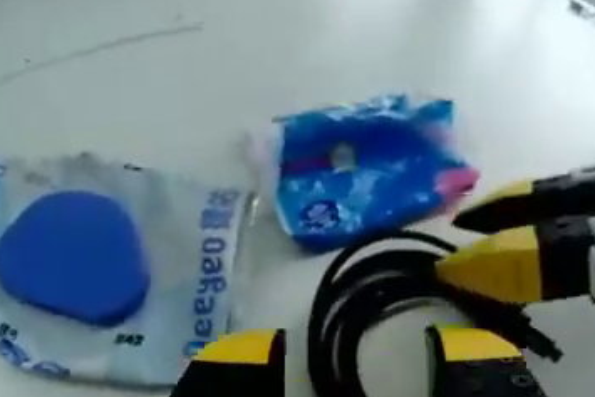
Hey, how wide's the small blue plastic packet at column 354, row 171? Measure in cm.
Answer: About 8.0 cm, judging by the image.
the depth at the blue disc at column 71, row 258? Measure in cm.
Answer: The blue disc at column 71, row 258 sits about 14.1 cm away.
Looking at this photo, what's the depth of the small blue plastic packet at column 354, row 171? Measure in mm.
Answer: The camera is 216 mm from the small blue plastic packet at column 354, row 171.
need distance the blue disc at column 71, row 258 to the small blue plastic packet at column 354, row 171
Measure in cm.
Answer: Somewhere around 17.2 cm.
